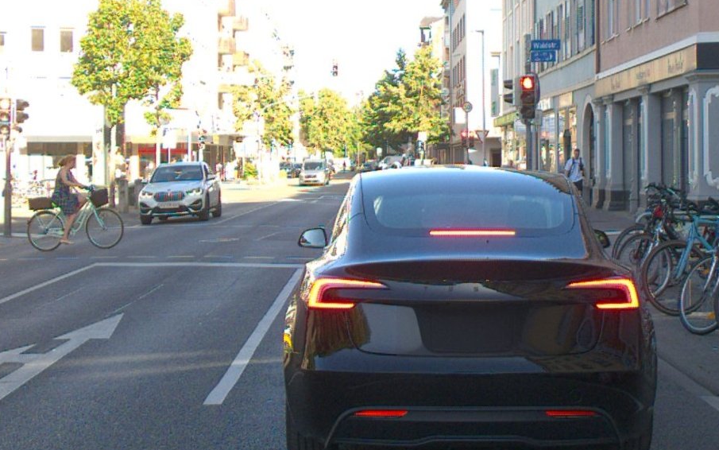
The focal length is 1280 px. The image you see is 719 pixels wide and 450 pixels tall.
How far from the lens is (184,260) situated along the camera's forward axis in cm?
1991

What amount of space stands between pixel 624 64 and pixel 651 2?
3.13 m

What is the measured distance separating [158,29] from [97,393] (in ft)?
123

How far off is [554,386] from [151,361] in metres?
4.97

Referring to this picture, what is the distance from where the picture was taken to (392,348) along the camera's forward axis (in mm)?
5784

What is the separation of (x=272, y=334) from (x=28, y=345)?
2053 millimetres

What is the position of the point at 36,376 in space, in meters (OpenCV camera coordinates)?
(-2.28, 1.02, 9.26)

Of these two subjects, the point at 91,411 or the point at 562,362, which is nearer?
the point at 562,362

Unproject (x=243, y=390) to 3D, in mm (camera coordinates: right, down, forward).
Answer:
(-765, 1045, 8617)

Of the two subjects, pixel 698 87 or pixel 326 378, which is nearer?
pixel 326 378

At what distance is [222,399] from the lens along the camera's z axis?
8417 millimetres

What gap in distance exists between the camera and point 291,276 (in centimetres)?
1692

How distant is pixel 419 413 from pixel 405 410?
0.23ft

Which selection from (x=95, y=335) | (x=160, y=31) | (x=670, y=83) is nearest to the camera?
(x=95, y=335)

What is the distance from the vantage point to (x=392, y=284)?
5.83 meters

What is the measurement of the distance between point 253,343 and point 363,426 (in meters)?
5.16

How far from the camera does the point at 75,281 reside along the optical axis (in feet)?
55.6

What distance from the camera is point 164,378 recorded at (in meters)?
9.14

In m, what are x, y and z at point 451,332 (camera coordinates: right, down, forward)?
(0.41, 0.45, 5.70)

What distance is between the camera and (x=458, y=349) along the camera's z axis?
5.71 m

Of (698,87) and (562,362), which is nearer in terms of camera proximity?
(562,362)

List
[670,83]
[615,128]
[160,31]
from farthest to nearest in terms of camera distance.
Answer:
[160,31] → [615,128] → [670,83]

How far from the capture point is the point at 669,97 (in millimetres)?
31916
